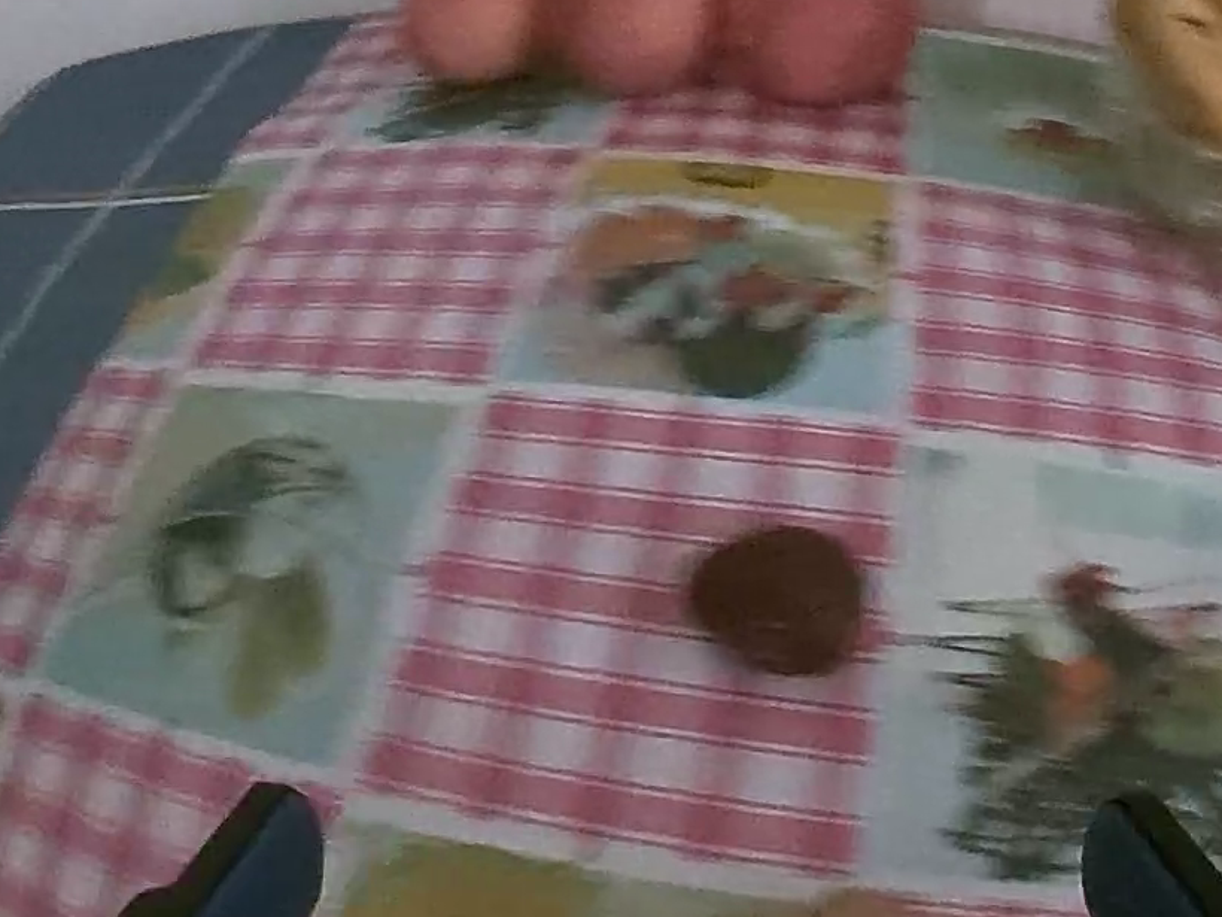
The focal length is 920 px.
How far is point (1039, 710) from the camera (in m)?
0.21
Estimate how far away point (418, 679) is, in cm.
22.7
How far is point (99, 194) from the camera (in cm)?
37.0
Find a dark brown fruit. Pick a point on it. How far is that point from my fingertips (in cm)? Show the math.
Where the fingertips would meet: pixel (691, 760), depth ≈ 13.1 cm
Dark brown fruit: pixel (772, 601), depth ≈ 20.6 cm
Forward = object depth - fingertip depth = 20.6 - 13.1 = 7.5 cm
Right of the fingertips ≈ 1.8 cm
Down from the fingertips ≈ -1.7 cm
Straight-line distance = √(forward² + right² + down²) = √(7.5² + 1.8² + (-1.7)²) = 7.9 cm
